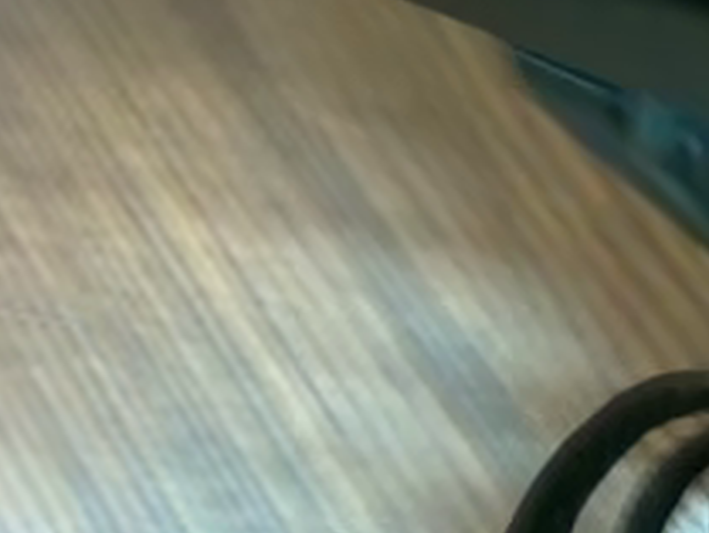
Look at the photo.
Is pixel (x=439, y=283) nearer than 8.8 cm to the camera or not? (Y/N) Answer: N
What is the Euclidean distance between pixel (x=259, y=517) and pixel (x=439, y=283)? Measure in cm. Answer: 4.9 cm
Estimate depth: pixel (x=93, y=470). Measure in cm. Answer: 19.1 cm
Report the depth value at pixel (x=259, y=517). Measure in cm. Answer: 18.6 cm
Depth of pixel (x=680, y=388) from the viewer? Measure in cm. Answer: 18.0 cm
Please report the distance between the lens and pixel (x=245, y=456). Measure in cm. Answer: 18.8 cm
